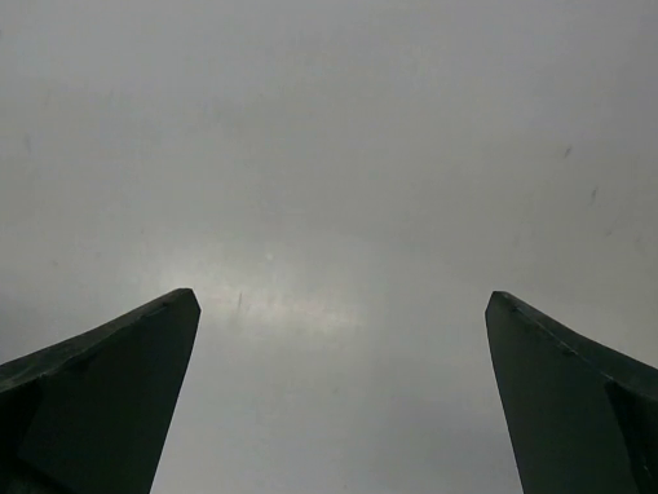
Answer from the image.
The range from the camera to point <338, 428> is 36 cm.
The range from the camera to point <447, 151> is 39 cm.
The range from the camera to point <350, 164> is 40 cm.
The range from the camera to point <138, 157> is 43 cm.
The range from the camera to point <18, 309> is 42 cm.
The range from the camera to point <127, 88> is 45 cm.
